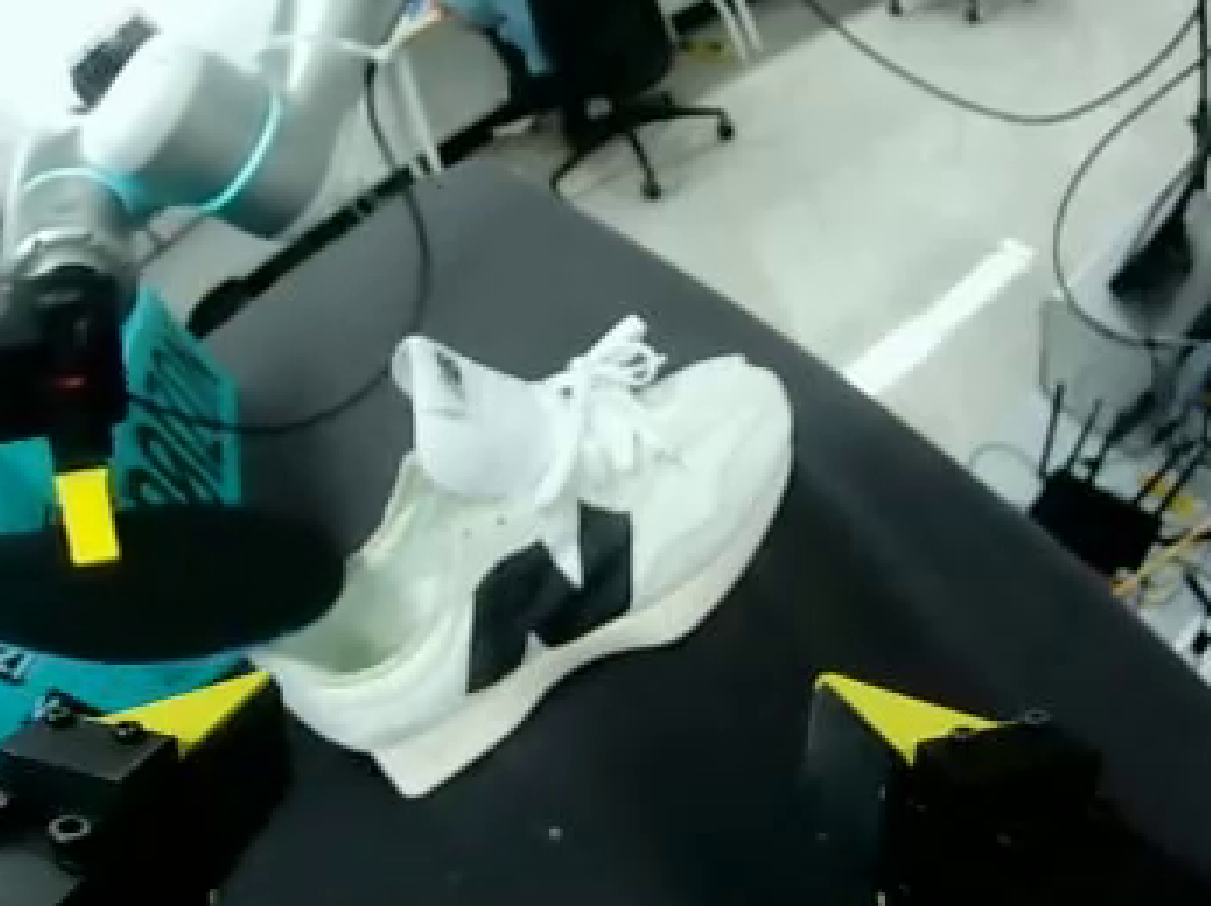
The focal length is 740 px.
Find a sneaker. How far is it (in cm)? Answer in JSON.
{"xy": [568, 522], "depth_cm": 31.9}
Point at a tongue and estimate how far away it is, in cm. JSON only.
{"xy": [484, 421], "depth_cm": 29.6}
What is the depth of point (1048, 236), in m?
1.423
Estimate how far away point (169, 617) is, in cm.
25.9
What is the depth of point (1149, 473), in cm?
81.8
